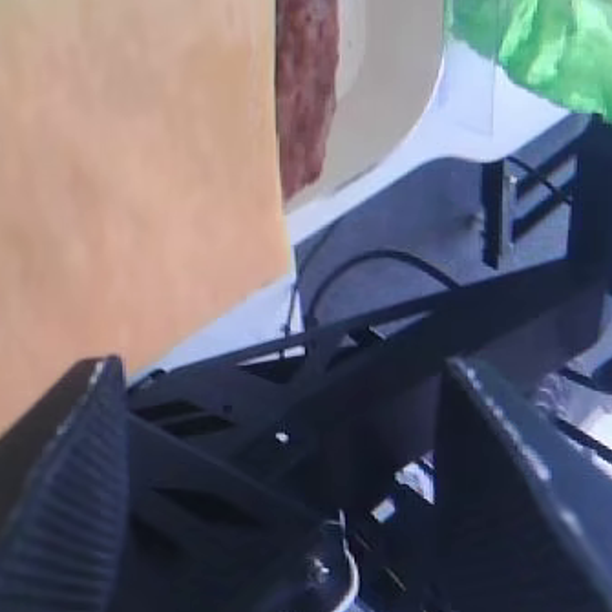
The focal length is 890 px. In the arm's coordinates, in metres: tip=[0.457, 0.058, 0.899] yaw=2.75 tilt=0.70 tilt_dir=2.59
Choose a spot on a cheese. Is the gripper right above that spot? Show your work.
Cheese: at (66, 137)
Where the gripper would land: (56, 220)
Error right in the picture ≈ 0.005 m
Error up in the picture ≈ 0.015 m
Picture right, in the arm's axes = (cos(yaw), sin(yaw)) = (cos(2.75), sin(2.75)) = (-0.924, 0.382)
Picture up, in the arm's axes = (-sin(yaw), cos(yaw)) = (-0.382, -0.924)
Move = error right × picture right + error up × picture up = 0.005 × (-0.924, 0.382) + 0.015 × (-0.382, -0.924) = (-0.010, -0.012) m
New position = tip + move = (0.457, 0.058) + (-0.010, -0.012) = (0.447, 0.046) m
Distance to move = √((-0.010)² + (-0.012)²) = 0.016 m
Lined up (within 0.02 m)? 0.016 < 0.02, so yes
